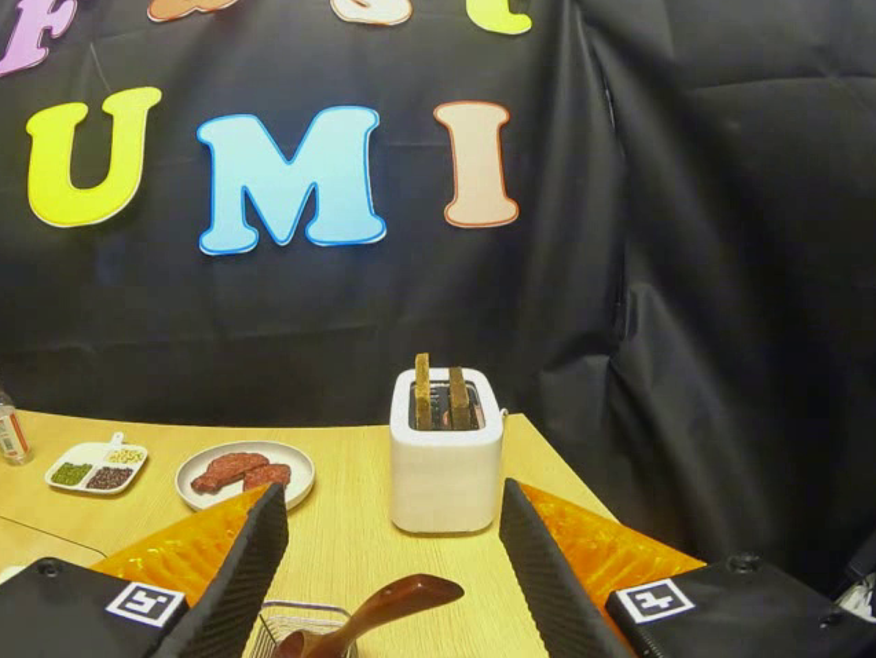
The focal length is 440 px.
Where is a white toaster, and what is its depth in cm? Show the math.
Position in the image: (444, 470)
Opposite edges: (390, 445), (502, 447)
Span in the image = sqrt((502 - 390)^2 + (447 - 445)^2) = 112 px
Physical span: about 11.7 cm
Depth = focal length * physical span / span in the image = 440 * 11.7 / 112 = 46.0 cm
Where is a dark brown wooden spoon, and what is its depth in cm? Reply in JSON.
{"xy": [355, 625], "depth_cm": 19.8}
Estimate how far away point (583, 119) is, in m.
0.93
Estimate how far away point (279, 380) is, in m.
0.90
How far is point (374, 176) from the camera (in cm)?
89.3
